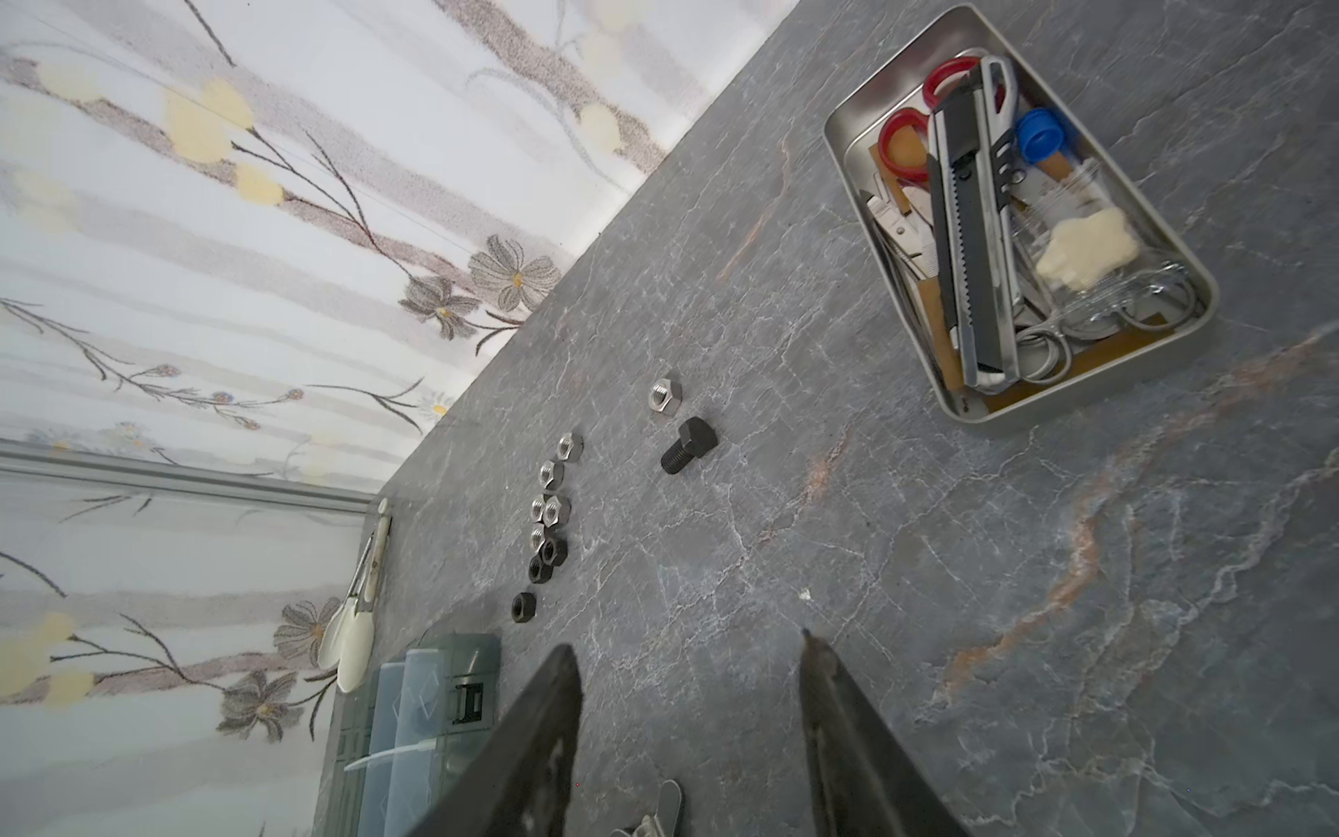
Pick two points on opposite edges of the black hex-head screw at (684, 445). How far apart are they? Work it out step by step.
Real size ≈ 4.3 cm
Edge pixels: (660, 463), (709, 427)
Apparent size = √((709 - 660)² + (463 - 427)²) = 61 px
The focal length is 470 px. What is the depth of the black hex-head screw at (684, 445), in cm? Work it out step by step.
Distance = focal length · real size / apparent size = 470 · 4.3 / 61 = 33.1 cm
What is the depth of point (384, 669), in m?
0.47
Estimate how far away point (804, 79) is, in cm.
35.3
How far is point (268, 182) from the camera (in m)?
0.46
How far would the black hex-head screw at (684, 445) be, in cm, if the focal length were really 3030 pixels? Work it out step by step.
Distance = focal length · real size / apparent size = 3030 · 4.3 / 61 = 213.6 cm
